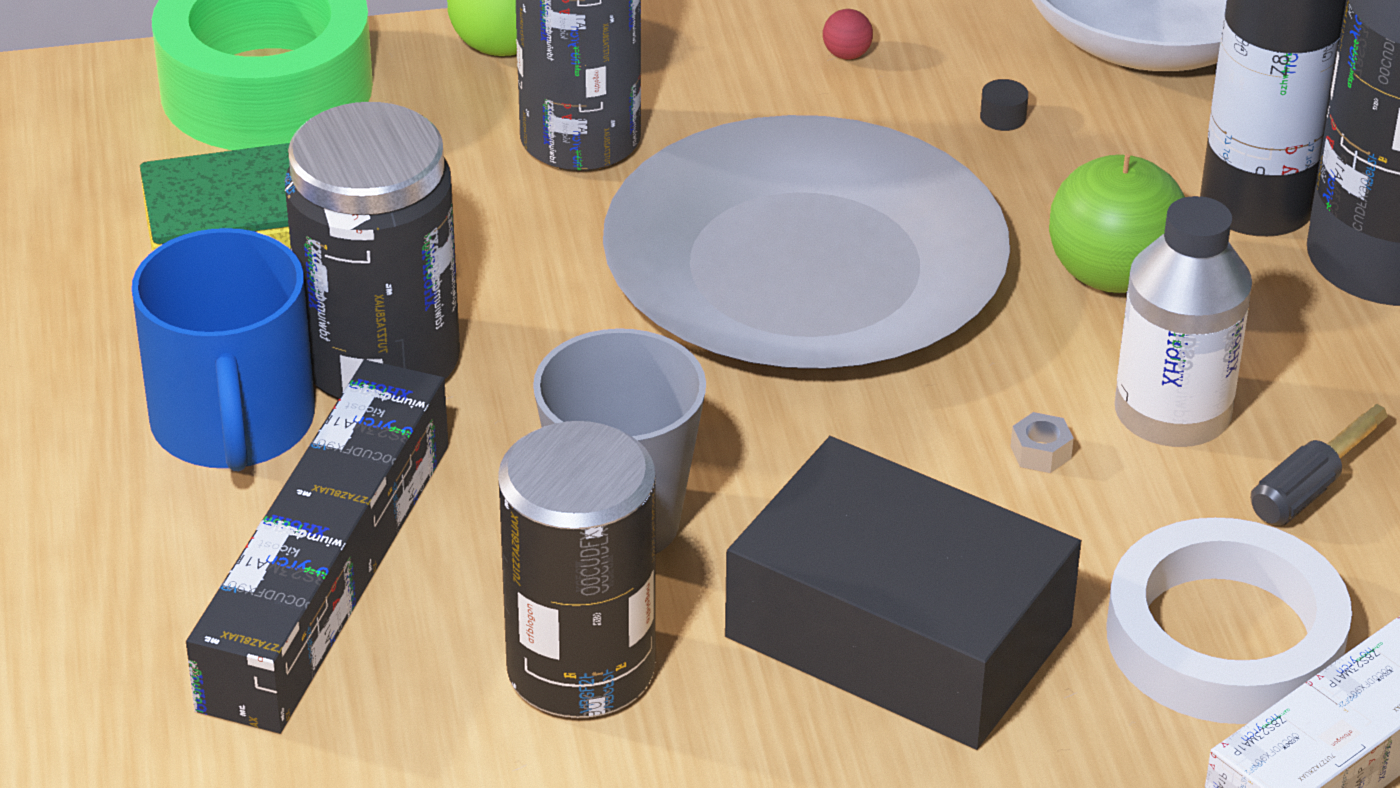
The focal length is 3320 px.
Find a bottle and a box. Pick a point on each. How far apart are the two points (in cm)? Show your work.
Bottle: at (1184, 329), depth ≈ 154.4 cm
Box: at (318, 547), depth ≈ 146.8 cm
Gap in the image plane ≈ 40.6 cm
Depth gap = 154.4 - 146.8 = 7.6 cm
Distance = √(gap in the image plane² + depth gap²) = √(40.6² + 7.6²) = 41.3 cm
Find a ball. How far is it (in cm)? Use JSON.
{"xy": [847, 34], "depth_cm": 181.1}
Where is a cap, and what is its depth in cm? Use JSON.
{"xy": [1004, 104], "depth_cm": 177.2}
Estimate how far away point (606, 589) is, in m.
1.401
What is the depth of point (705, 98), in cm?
180.2
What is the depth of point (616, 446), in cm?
140.6
